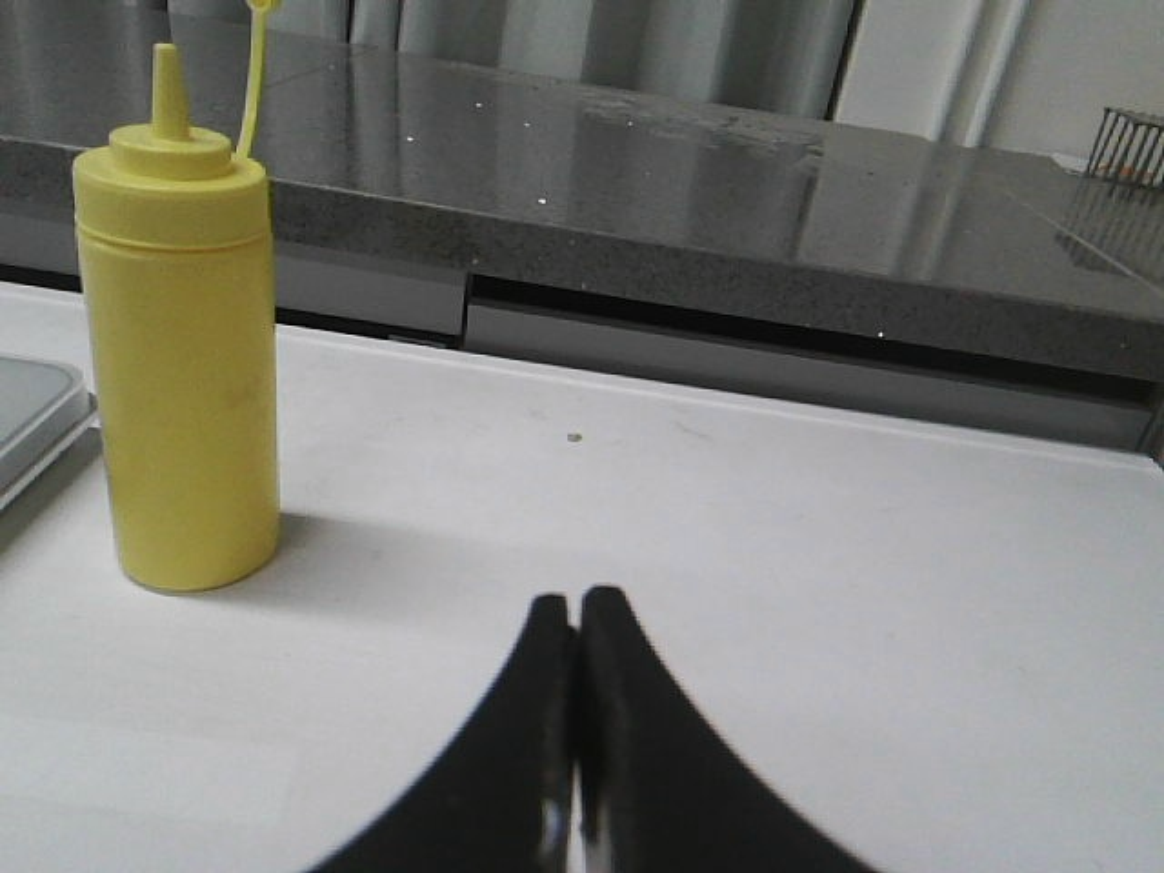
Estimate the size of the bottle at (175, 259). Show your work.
True span ~ 19.8 cm
Edges: (161, 44), (199, 590)
Apparent span = sqrt((199 - 161)**2 + (590 - 44)**2) = 547 px
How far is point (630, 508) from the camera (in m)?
0.457
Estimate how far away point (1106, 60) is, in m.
1.046
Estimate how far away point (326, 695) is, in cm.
32.2
